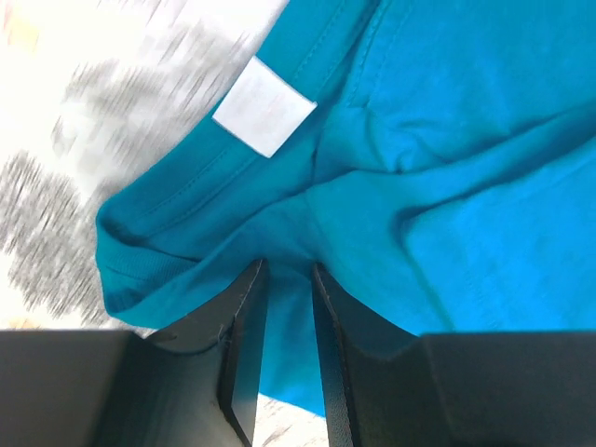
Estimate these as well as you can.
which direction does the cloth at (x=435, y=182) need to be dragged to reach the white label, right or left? left
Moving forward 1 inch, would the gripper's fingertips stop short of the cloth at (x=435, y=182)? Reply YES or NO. NO
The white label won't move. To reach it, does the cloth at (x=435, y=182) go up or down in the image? up
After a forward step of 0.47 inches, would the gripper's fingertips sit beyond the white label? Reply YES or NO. NO
